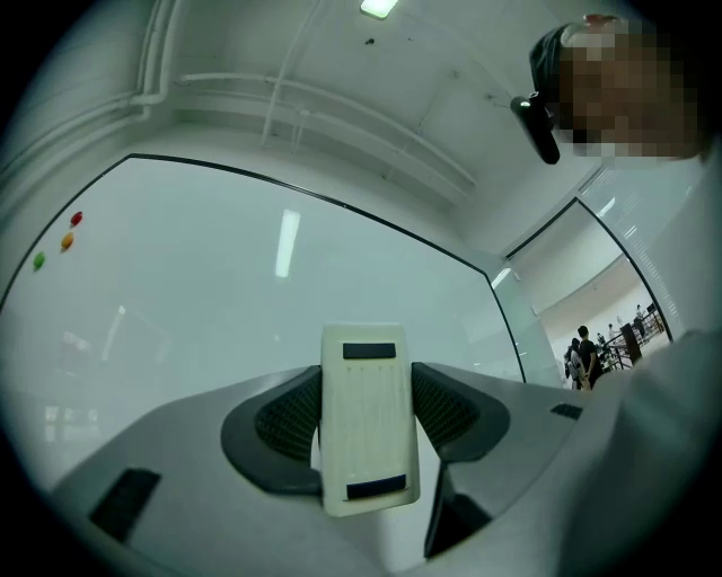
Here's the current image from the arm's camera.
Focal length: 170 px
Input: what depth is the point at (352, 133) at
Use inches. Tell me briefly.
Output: About 50.6 in from the camera.
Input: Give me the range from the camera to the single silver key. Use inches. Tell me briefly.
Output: This image doesn't seem to have a single silver key in it.
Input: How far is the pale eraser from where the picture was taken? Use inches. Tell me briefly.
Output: The camera is 2.8 in from the pale eraser.
